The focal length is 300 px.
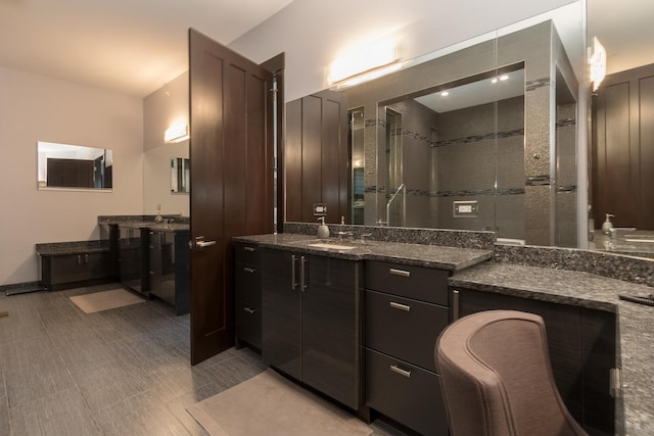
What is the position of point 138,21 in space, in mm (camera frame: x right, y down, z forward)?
(-1948, -2027, 3105)

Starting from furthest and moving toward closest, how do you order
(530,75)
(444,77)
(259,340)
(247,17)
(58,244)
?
1. (58,244)
2. (247,17)
3. (259,340)
4. (444,77)
5. (530,75)

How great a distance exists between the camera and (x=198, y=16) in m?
3.03

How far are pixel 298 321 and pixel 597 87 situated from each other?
1920 mm

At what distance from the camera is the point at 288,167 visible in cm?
279

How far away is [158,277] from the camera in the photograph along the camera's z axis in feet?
11.7

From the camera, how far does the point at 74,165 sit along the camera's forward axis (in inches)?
182

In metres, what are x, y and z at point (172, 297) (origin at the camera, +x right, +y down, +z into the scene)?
(-1.75, 0.90, 3.39)

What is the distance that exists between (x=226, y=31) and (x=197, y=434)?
142 inches

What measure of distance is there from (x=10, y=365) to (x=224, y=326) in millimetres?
1523

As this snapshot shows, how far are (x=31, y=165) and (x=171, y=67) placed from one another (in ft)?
8.05

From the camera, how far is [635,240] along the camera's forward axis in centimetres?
123

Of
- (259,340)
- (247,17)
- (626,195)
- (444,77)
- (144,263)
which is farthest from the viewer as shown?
(144,263)

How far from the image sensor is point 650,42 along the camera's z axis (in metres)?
1.17

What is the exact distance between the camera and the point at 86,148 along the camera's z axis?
4719 mm

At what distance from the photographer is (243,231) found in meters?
2.62

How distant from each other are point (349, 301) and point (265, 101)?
210cm

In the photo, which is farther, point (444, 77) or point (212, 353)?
point (212, 353)

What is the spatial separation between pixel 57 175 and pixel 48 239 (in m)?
0.96

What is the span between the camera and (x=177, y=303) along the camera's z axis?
131 inches

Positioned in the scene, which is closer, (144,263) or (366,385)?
(366,385)

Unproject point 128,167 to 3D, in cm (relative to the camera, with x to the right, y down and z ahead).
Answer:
(-339, -85, 513)
